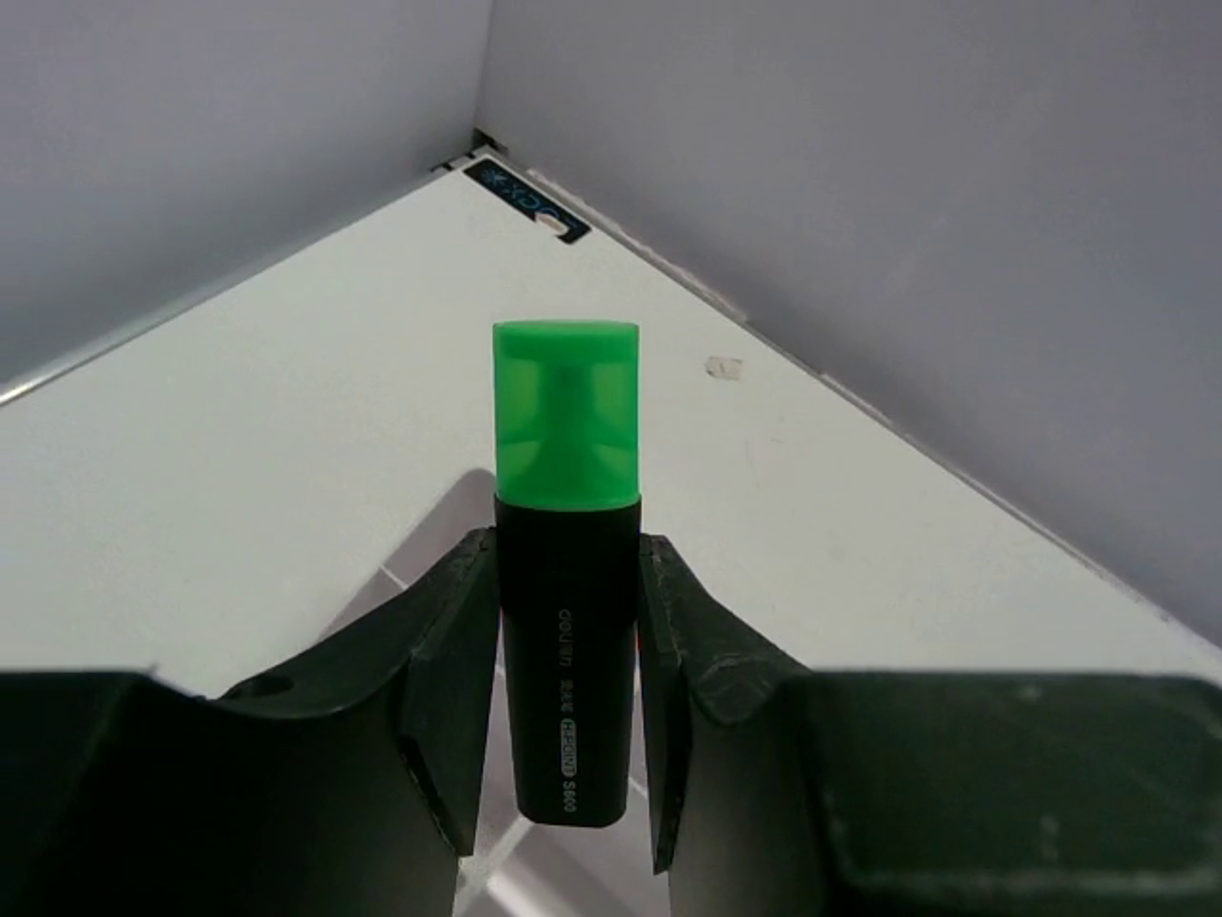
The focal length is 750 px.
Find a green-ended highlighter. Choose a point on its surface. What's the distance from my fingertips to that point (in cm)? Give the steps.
Where the fingertips would meet: at (569, 550), depth ≈ 14.9 cm
Green-ended highlighter: at (566, 373), depth ≈ 12.0 cm
Ahead = object depth - fingertip depth = 12.0 - 14.9 = -2.9 cm
Right of the fingertips ≈ 0.1 cm
Down from the fingertips ≈ -3.2 cm
Total distance = √(ahead² + right² + down²) = √((-2.9)² + 0.1² + (-3.2)²) = 4.3 cm
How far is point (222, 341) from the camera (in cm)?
44.0
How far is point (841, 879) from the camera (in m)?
0.033
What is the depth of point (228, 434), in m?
0.406
